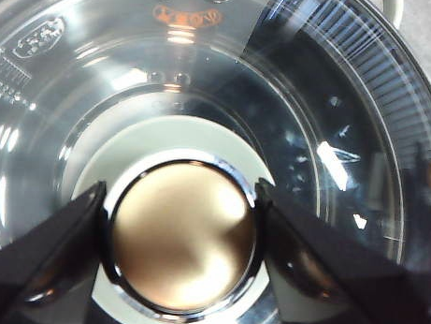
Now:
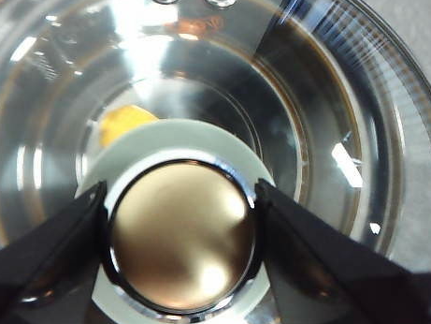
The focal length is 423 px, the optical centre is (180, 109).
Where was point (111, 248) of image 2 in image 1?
moved
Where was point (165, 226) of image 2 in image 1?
moved
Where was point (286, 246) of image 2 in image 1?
on the gripper
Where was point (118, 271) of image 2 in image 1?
moved
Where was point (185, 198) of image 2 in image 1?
moved
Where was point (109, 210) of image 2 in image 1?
moved
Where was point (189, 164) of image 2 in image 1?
moved
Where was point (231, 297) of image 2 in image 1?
moved
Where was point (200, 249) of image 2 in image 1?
moved
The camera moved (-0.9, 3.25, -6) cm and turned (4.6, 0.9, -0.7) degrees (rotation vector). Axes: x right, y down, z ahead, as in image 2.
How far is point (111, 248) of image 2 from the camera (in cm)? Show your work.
Match in image 1: it moved, so can't triangulate
Depth by eye: about 10.7 cm
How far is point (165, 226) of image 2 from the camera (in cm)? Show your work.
Match in image 1: it moved, so can't triangulate
Depth by eye: about 10.7 cm
